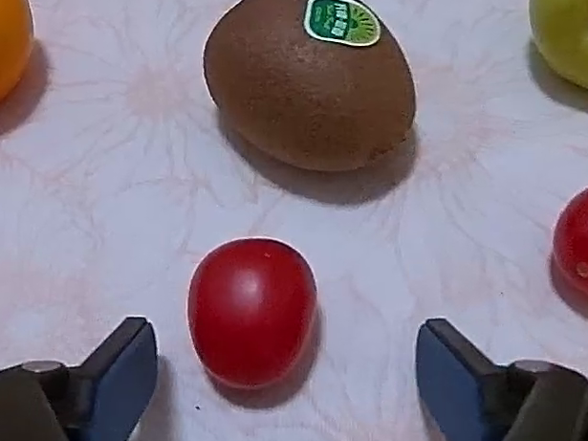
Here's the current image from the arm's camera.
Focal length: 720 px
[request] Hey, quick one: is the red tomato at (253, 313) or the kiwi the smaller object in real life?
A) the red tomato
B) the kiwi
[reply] A
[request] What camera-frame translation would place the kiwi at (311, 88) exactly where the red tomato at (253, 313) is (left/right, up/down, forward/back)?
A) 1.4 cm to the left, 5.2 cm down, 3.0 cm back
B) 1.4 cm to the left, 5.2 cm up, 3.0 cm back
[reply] A
